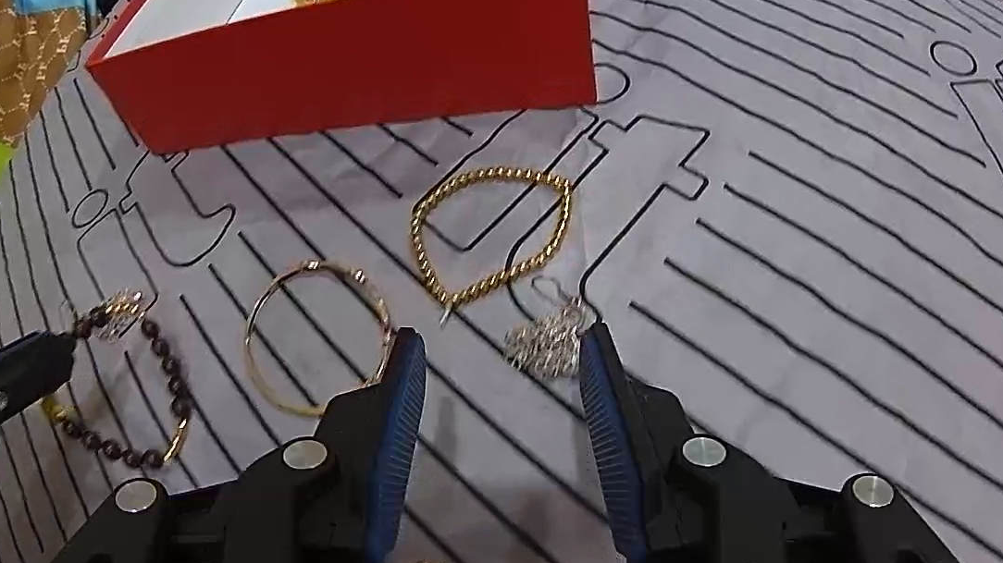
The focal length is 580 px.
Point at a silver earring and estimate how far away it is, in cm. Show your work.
Pixel: (545, 337)
Opposite edges: (531, 373), (572, 296)
Apparent size = sqrt((572 - 531)^2 + (373 - 296)^2) = 87 px
Real size ≈ 2.8 cm
Depth = focal length * real size / apparent size = 580 * 2.8 / 87 = 18.7 cm
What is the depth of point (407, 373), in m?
0.105
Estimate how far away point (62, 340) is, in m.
0.151
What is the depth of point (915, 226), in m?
0.165
